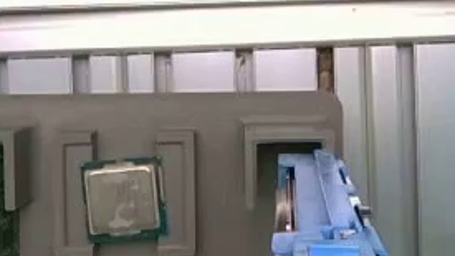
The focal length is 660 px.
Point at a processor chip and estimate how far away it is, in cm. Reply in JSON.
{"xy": [123, 189], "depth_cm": 30.0}
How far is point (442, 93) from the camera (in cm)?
32.8
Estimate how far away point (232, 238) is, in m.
0.314
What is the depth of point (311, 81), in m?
0.324
